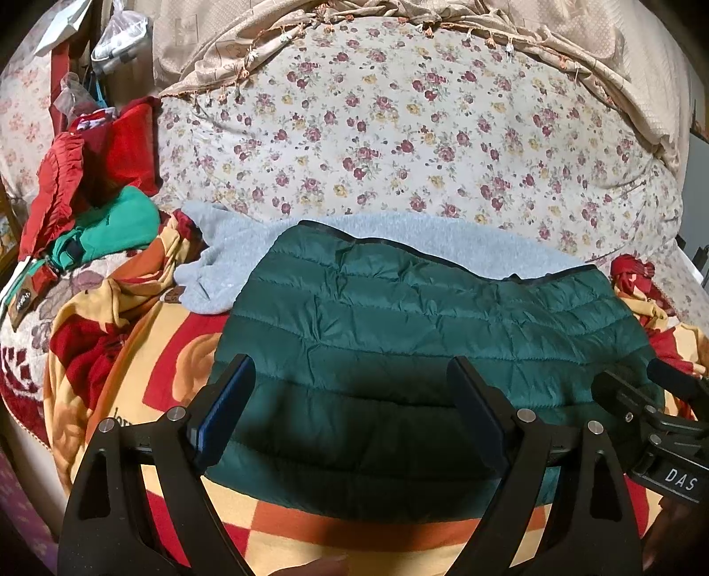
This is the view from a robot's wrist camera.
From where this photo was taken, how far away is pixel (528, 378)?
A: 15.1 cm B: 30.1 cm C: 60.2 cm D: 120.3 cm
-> A
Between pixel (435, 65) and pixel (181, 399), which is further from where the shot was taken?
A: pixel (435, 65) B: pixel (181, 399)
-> A
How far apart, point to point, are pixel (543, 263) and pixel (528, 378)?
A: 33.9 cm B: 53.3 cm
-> A
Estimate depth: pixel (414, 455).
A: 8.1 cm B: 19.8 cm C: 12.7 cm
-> C
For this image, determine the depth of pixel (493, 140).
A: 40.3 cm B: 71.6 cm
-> A
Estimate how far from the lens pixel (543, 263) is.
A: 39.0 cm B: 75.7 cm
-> A
